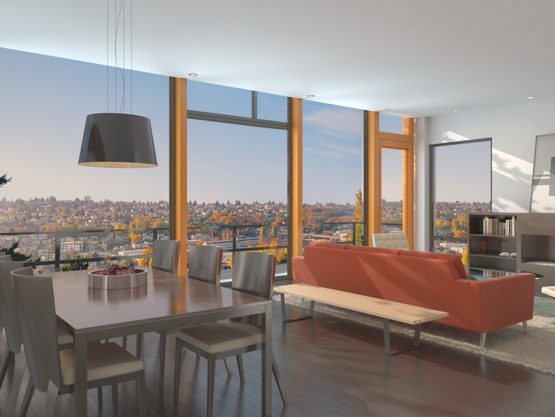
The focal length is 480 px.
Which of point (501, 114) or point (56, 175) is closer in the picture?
point (56, 175)

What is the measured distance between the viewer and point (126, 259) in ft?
22.0

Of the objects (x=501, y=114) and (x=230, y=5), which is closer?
(x=230, y=5)

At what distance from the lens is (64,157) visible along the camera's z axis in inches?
245

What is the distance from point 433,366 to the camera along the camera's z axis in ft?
12.8

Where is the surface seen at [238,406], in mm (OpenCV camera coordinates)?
(-255, 1310, 3122)

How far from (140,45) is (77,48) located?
30.6 inches

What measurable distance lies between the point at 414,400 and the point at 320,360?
1.00 metres

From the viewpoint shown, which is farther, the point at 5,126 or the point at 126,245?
the point at 126,245

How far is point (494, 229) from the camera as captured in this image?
8445 millimetres

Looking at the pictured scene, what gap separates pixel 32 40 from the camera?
5413 mm

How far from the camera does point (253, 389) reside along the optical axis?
11.2ft

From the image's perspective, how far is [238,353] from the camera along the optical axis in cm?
297

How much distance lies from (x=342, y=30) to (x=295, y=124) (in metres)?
3.34

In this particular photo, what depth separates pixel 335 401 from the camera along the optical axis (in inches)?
126

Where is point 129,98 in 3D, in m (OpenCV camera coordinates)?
(-2.07, -1.49, 6.75)

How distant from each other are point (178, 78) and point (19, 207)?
2784mm

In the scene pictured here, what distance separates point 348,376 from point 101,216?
13.9ft

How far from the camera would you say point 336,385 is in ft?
11.4

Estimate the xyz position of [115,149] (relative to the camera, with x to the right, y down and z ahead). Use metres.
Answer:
(-1.12, -0.38, 3.32)

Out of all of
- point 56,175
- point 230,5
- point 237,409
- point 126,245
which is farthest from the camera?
point 126,245

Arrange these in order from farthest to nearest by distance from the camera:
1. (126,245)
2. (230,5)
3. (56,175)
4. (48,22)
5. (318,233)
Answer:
1. (318,233)
2. (126,245)
3. (56,175)
4. (48,22)
5. (230,5)

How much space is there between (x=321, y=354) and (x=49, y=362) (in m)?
2.44
